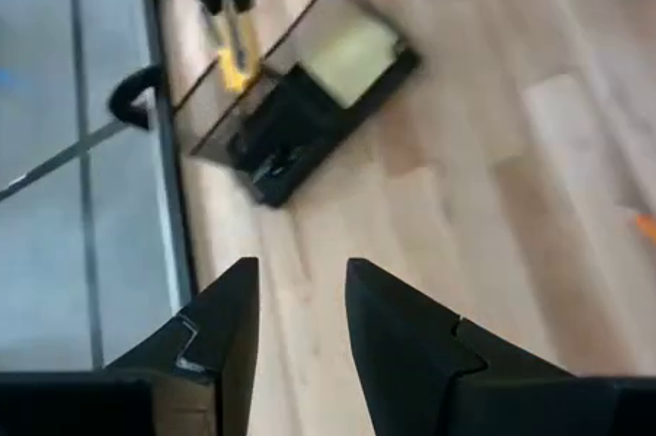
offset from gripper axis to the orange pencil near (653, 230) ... 24.7 centimetres to the right, then 7.0 centimetres down
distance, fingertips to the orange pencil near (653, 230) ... 32.0 centimetres
